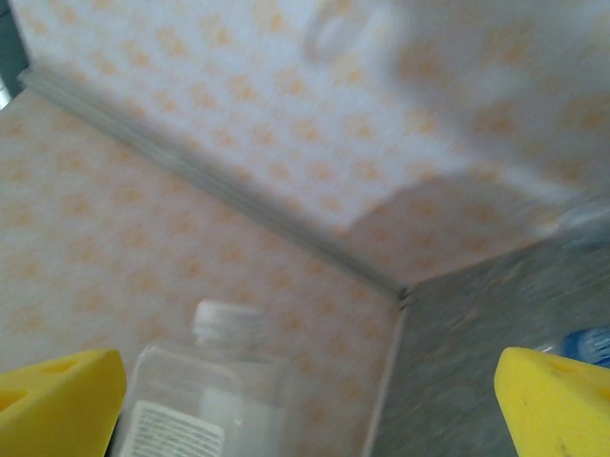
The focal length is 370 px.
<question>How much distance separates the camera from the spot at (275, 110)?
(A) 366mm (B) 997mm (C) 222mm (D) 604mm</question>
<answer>(D) 604mm</answer>
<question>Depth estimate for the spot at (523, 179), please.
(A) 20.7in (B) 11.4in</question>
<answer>(A) 20.7in</answer>
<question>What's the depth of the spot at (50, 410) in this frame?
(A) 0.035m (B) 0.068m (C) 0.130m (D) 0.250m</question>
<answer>(B) 0.068m</answer>
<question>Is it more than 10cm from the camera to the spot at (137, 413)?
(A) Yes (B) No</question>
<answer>(A) Yes</answer>
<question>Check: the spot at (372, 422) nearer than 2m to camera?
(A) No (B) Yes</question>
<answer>(B) Yes</answer>
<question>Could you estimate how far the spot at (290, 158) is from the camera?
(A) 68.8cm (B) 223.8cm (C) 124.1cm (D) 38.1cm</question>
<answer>(A) 68.8cm</answer>
